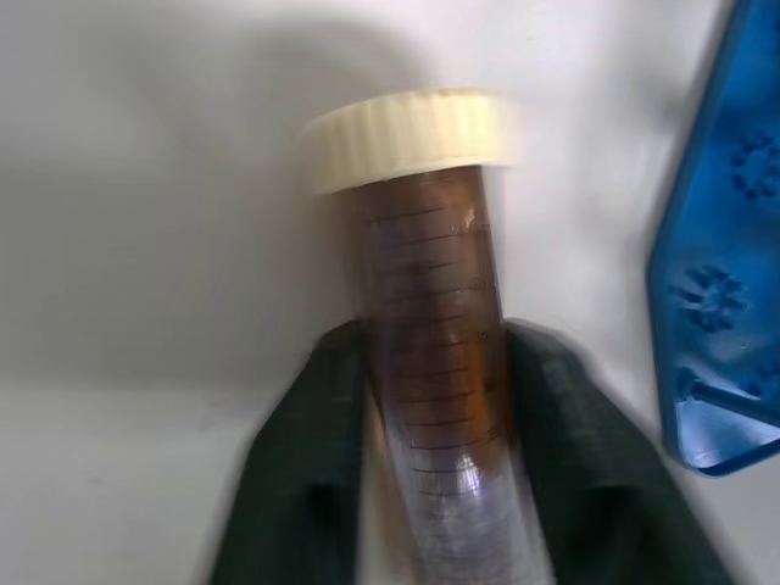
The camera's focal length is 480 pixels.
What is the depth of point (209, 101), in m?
0.089
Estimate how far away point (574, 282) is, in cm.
12.1
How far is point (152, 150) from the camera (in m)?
0.088
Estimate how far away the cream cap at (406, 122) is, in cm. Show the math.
Physical size: about 1.2 cm
Opposite edges: (402, 93), (415, 174)
Size in pixels = sqrt((415 - 402)^2 + (174 - 93)^2) = 82 px
Depth = focal length * physical size / size in pixels = 480 * 1.2 / 82 = 7.0 cm
